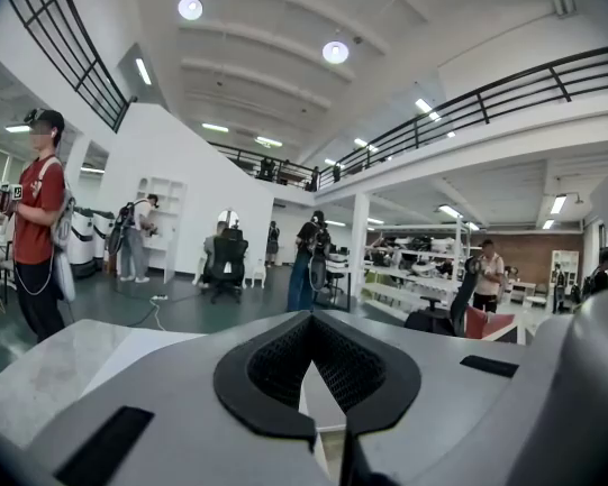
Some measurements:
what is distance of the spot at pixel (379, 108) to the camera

About 336.1 cm from the camera.

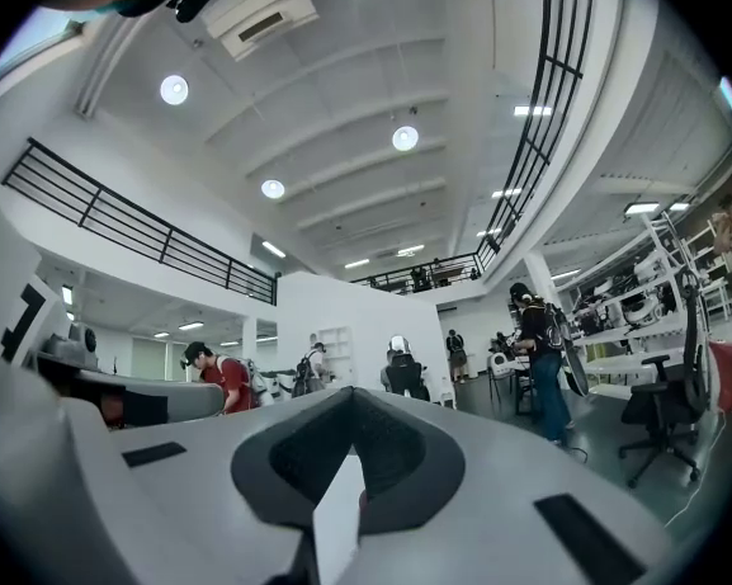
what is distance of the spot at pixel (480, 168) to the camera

About 363.5 cm from the camera.

